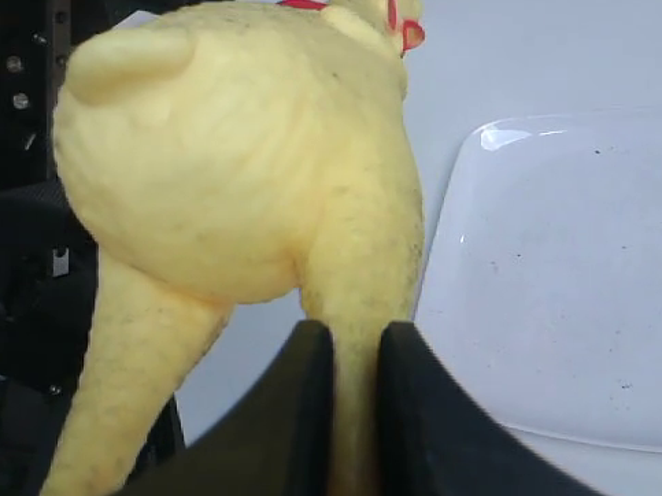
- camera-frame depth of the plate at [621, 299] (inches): 17
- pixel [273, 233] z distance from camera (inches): 5
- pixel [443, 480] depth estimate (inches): 3
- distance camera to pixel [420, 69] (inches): 24
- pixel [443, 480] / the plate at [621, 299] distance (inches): 16
